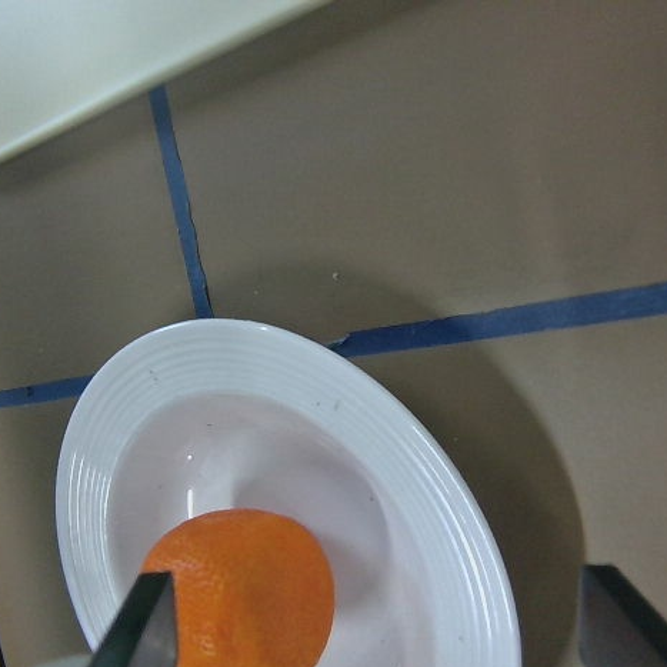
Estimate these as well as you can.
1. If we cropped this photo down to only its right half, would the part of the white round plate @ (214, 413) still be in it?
No.
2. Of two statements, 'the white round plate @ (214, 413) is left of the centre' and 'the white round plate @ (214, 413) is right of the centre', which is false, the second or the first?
The second.
